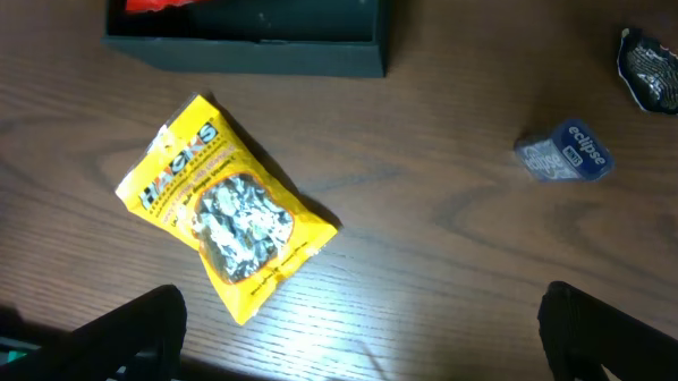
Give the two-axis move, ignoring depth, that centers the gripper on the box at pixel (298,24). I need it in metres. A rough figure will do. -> 0.05 metres to the left and 0.06 metres up to line up with the box at pixel (298,24).
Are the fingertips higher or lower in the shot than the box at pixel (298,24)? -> In the shot, the fingertips appear lower than the box at pixel (298,24).
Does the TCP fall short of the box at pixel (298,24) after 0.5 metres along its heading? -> No.
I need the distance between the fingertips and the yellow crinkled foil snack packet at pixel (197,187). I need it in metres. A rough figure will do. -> approx 0.24 metres
